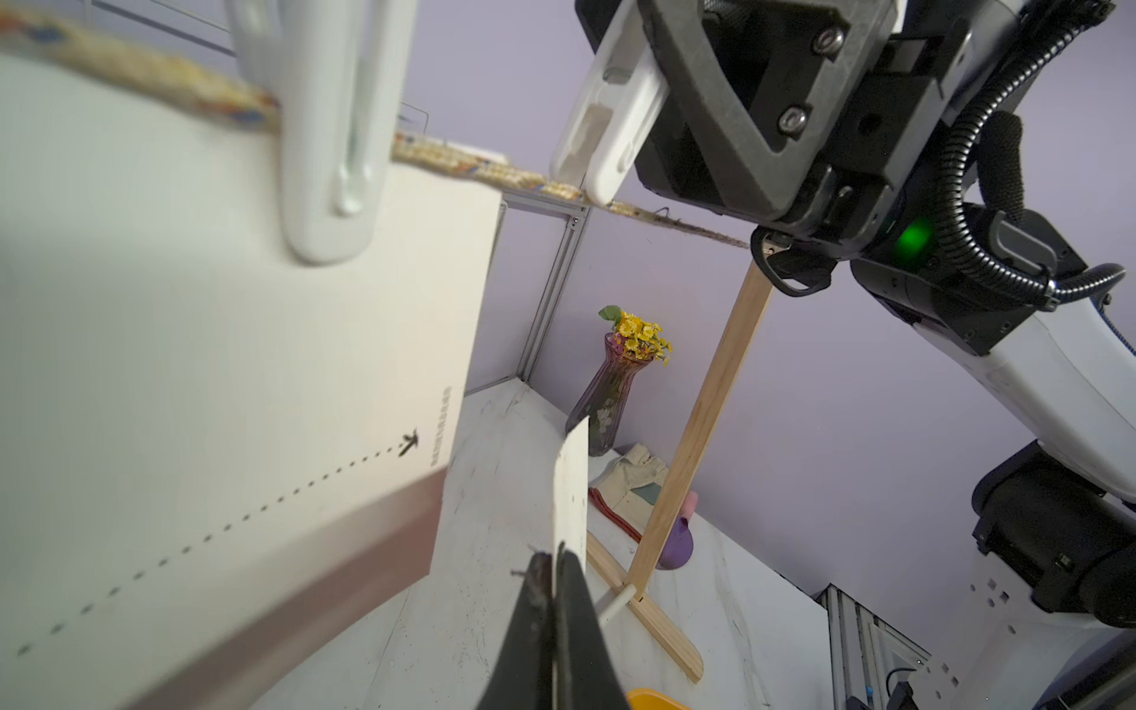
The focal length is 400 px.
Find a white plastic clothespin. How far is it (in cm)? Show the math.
Pixel: (604, 122)
Edge pixels: (582, 89), (655, 119)
Size in pixels = √((655 − 582)² + (119 − 89)²) = 79 px
Actual size ≈ 2.2 cm
Distance from the camera = focal length × actual size / size in pixels = 400 × 2.2 / 79 = 11.1 cm
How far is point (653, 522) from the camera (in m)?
0.50
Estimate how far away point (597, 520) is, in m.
0.64
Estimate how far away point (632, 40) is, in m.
0.11
